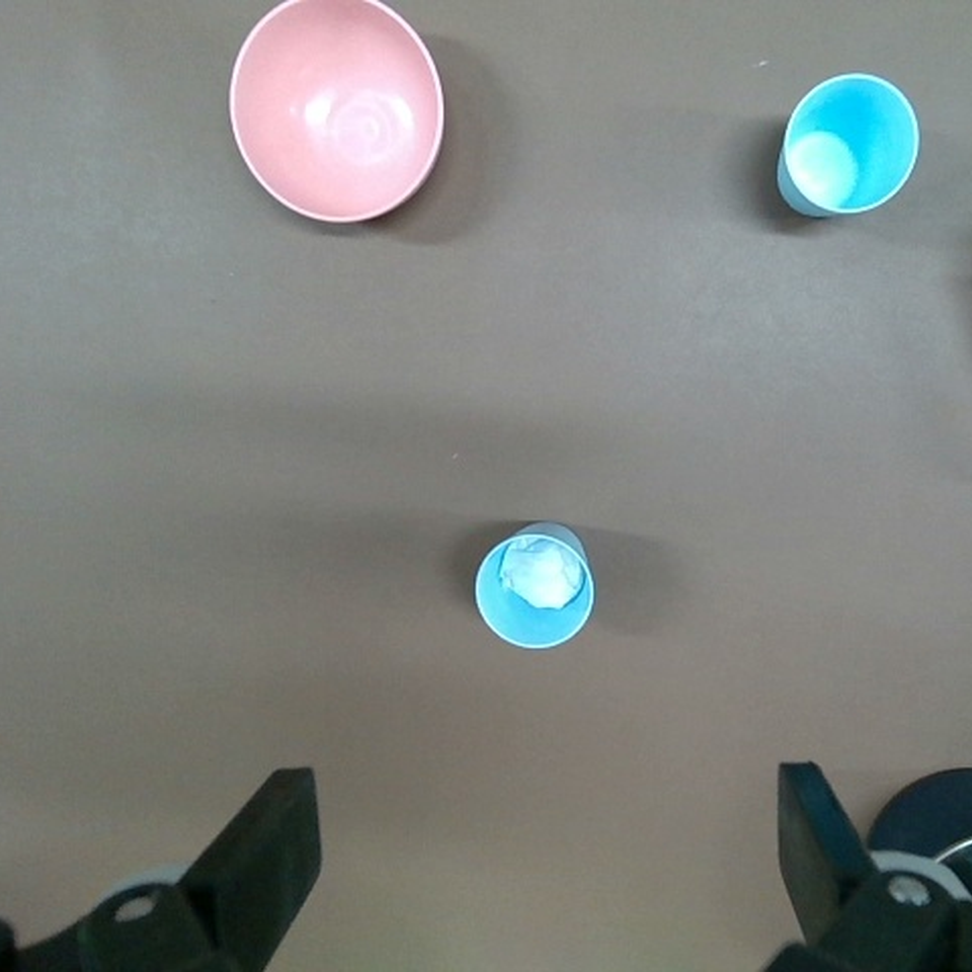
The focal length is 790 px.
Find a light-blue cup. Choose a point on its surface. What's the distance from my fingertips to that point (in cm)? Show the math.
Where the fingertips would meet: pixel (550, 774), depth ≈ 16.4 cm
Light-blue cup: pixel (851, 140), depth ≈ 51.4 cm
Forward = object depth - fingertip depth = 51.4 - 16.4 = 35.0 cm
Right of the fingertips ≈ 17.6 cm
Down from the fingertips ≈ -29.0 cm
Distance = √(forward² + right² + down²) = √(35.0² + 17.6² + (-29.0)²) = 48.7 cm
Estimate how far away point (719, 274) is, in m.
0.54
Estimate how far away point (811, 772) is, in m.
0.14
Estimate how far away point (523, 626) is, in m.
0.53
